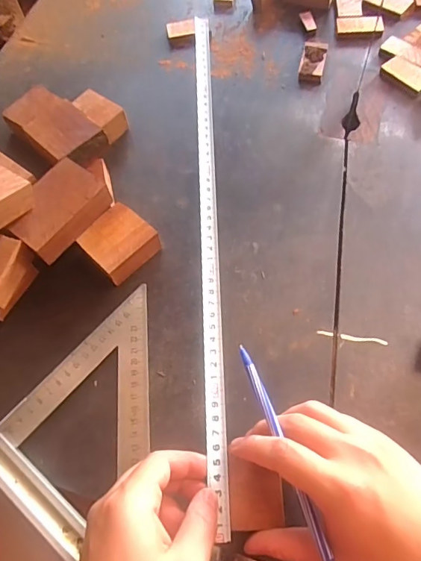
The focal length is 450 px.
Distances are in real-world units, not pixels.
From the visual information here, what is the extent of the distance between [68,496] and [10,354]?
0.448 feet

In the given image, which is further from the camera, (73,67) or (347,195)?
(73,67)

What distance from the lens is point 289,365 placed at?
0.377 metres

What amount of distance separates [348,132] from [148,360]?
12.79 inches

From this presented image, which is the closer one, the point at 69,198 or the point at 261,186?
the point at 69,198

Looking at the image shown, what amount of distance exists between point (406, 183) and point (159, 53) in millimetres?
340

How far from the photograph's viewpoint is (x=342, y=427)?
0.955ft

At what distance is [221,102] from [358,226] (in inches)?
8.63

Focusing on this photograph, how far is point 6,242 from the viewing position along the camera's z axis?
382 millimetres

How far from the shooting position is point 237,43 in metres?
0.565

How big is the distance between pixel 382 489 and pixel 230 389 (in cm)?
14.4

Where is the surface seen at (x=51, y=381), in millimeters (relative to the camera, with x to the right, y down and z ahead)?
(-133, 85, 376)

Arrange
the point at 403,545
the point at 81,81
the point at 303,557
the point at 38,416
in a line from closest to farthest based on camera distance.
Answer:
the point at 403,545
the point at 303,557
the point at 38,416
the point at 81,81

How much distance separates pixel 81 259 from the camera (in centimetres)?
42.7

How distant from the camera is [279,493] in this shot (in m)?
0.309

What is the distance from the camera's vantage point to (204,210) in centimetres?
39.7

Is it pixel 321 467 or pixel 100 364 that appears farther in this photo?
pixel 100 364

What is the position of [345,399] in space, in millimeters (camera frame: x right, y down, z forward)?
(108, 96, 360)

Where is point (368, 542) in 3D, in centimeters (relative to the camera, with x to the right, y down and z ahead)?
(8.9, 14.8, 25.3)

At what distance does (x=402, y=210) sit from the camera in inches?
17.25

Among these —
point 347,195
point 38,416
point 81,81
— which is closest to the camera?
point 38,416

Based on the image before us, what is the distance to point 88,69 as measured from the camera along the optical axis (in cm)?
56.1

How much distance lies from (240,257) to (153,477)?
0.214 metres
